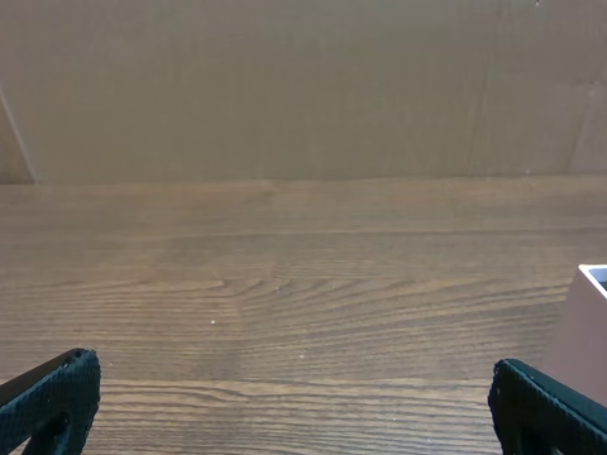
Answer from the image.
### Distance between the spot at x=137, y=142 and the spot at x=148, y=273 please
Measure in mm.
Best guess: 256 mm.

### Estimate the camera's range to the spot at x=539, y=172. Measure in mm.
Estimated at 605 mm.

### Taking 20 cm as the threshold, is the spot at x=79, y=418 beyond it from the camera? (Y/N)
N.

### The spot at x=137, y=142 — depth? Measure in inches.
23.2 in from the camera.

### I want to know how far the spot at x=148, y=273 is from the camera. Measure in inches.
About 16.4 in.

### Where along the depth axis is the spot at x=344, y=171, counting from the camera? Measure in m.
It's roughly 0.607 m from the lens.

